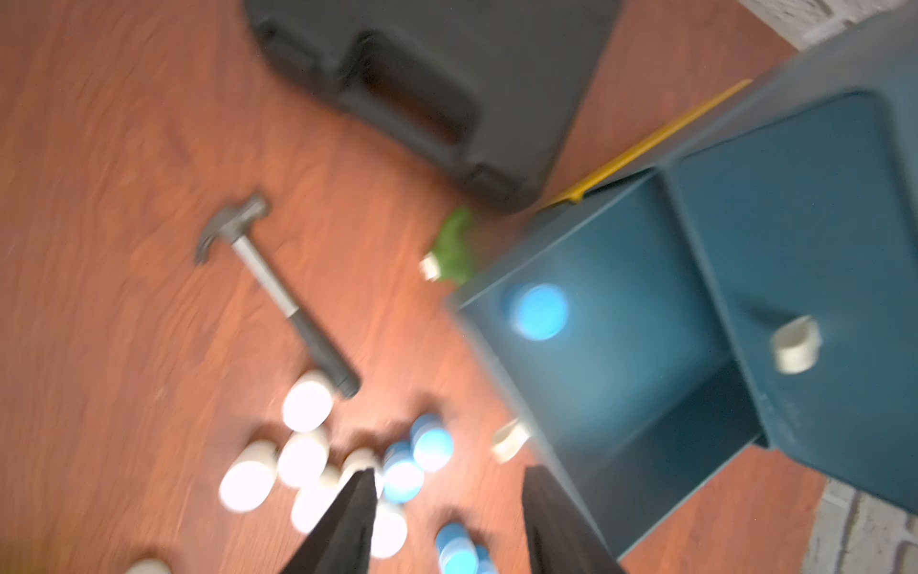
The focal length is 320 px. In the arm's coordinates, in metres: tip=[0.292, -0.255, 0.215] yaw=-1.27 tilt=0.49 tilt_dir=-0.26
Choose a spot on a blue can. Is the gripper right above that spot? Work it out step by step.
Blue can: at (457, 553)
Spot straight below the gripper: (391, 341)
Error right in the picture ~ 0.053 m
Error up in the picture ~ -0.178 m
Picture right, in the arm's axes = (cos(yaw), sin(yaw)) = (cos(-1.27), sin(-1.27)) = (0.296, -0.955)
Picture up, in the arm's axes = (-sin(yaw), cos(yaw)) = (0.955, 0.296)
Move = error right * picture right + error up * picture up = 0.053 * (0.296, -0.955) + (-0.178) * (0.955, 0.296) = (-0.154, -0.103) m
Target = tip + move = (0.292, -0.255) + (-0.154, -0.103) = (0.138, -0.358) m
Length of the move = sqrt((-0.154)**2 + (-0.103)**2) = 0.185 m
Lined up (within 0.02 m)? 0.185 >= 0.02, so no
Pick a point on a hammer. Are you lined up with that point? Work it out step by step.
Hammer: at (227, 226)
Spot straight below the gripper: (391, 341)
Error right in the picture ~ -0.121 m
Error up in the picture ~ 0.092 m
Picture right, in the arm's axes = (cos(yaw), sin(yaw)) = (cos(-1.27), sin(-1.27)) = (0.296, -0.955)
Picture up, in the arm's axes = (-sin(yaw), cos(yaw)) = (0.955, 0.296)
Move = error right * picture right + error up * picture up = -0.121 * (0.296, -0.955) + 0.092 * (0.955, 0.296) = (0.052, 0.143) m
Target = tip + move = (0.292, -0.255) + (0.052, 0.143) = (0.344, -0.112) m
Length of the move = sqrt(0.052**2 + 0.143**2) = 0.152 m
Lined up (within 0.02 m)? 0.152 >= 0.02, so no
